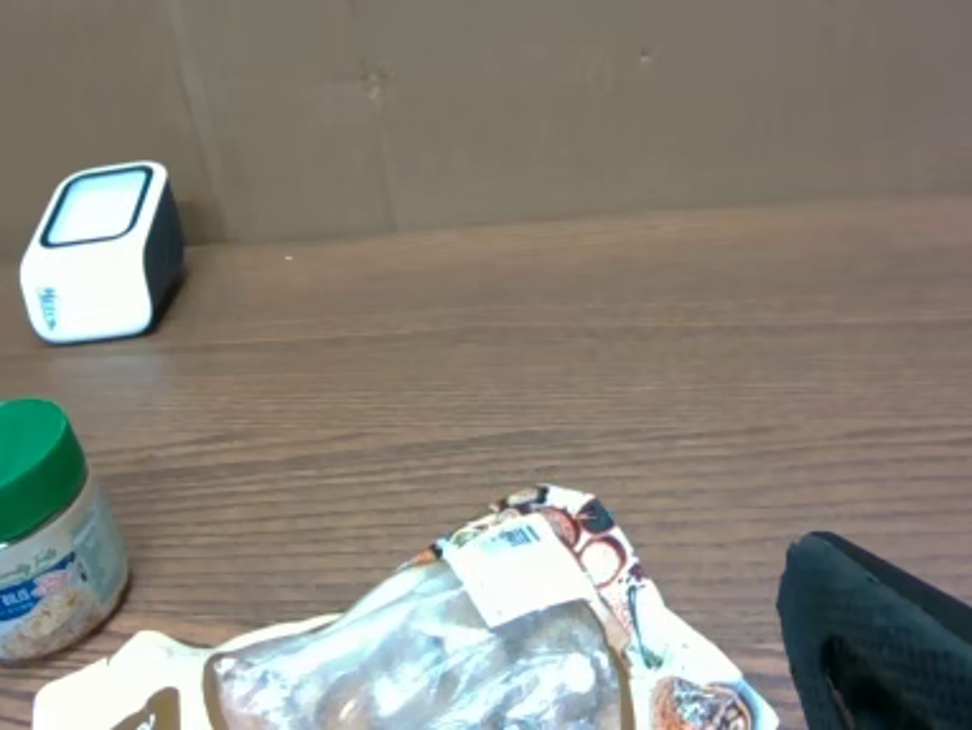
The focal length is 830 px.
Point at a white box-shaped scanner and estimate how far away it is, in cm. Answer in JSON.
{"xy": [100, 270], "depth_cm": 54.9}
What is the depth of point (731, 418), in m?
0.387
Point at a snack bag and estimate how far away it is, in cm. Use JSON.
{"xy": [517, 632], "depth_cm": 26.2}
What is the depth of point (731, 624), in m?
0.288
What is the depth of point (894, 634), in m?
0.073
